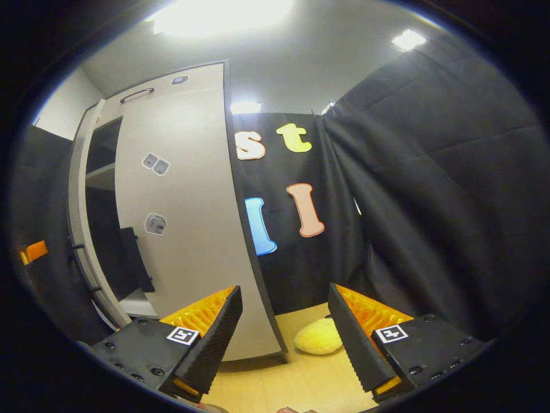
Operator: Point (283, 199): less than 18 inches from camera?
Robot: no
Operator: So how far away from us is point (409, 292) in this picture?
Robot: 60.9 centimetres
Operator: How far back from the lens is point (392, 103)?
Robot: 58.6 centimetres
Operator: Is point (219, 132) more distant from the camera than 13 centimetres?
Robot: yes
